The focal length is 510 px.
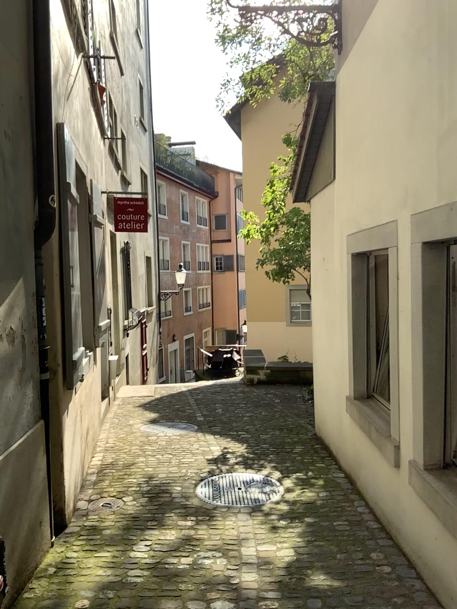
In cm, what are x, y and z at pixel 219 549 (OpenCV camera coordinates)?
(-6, 146, 301)

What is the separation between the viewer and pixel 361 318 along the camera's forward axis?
165 inches

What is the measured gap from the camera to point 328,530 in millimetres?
3277

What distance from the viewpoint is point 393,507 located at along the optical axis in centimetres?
310

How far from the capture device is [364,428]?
372 centimetres

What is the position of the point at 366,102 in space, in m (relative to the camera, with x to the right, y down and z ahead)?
(0.94, -1.38, 3.49)

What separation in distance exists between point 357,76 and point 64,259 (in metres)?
2.53

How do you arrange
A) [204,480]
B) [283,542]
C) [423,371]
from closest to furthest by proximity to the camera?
[423,371] → [283,542] → [204,480]

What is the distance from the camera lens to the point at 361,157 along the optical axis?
3.62 metres

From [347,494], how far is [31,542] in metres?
2.30

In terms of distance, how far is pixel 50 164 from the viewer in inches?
121

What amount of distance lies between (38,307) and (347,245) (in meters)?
2.35

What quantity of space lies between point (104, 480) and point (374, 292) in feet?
9.14

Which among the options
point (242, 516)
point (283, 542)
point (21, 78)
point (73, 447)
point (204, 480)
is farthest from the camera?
point (204, 480)

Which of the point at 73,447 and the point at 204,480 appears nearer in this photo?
the point at 73,447

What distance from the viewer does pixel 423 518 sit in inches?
102

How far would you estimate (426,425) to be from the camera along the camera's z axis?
2582 millimetres

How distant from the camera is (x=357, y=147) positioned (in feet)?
12.3

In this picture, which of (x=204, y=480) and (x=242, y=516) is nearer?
(x=242, y=516)

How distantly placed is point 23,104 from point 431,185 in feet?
7.25

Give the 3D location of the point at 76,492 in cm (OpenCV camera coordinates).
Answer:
(-121, 150, 400)

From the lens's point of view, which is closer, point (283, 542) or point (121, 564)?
point (121, 564)

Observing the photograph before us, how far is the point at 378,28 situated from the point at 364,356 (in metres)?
2.40
